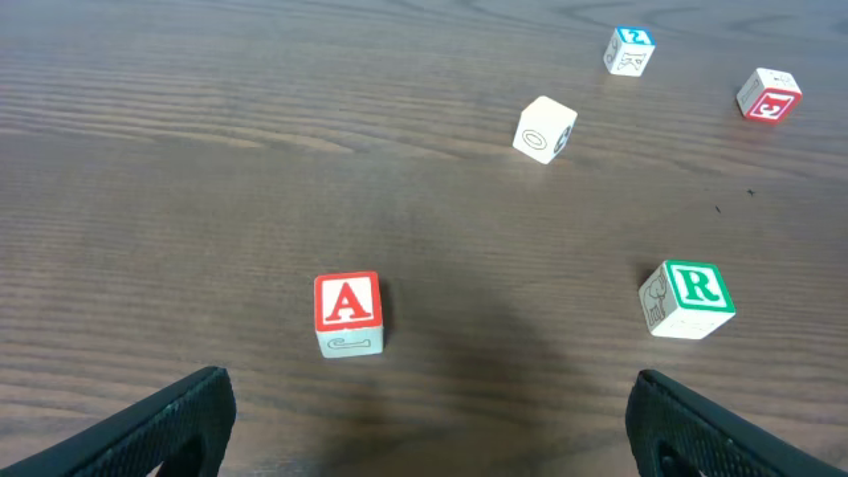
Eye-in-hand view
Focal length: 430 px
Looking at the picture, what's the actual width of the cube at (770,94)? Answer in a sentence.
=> The cube at (770,94) is roughly 4.2cm across.
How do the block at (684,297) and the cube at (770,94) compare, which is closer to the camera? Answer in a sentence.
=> In the depth comparison of the block at (684,297) and the cube at (770,94), the closer one is the block.
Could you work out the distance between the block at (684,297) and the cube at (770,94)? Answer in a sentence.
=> The direct distance between the block at (684,297) and the cube at (770,94) works out to 25.0cm.
